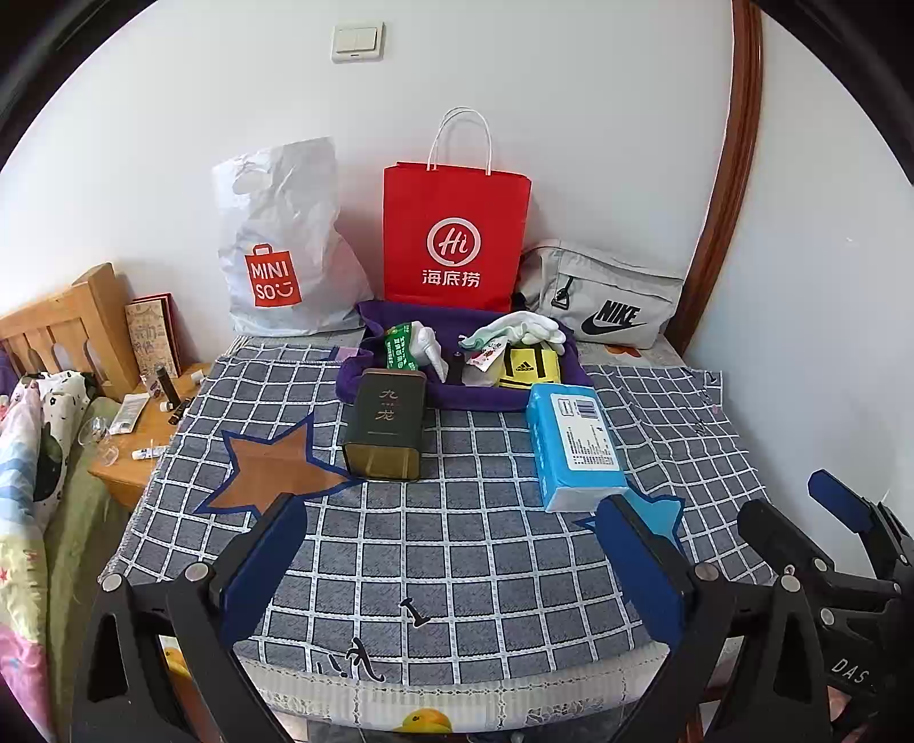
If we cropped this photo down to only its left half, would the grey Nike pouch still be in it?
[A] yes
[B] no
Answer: B
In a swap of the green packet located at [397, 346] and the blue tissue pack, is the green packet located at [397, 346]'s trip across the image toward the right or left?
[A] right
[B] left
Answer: A
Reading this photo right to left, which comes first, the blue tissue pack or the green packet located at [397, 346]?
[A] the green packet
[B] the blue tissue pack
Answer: B
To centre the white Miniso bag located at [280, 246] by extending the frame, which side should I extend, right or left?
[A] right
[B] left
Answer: B
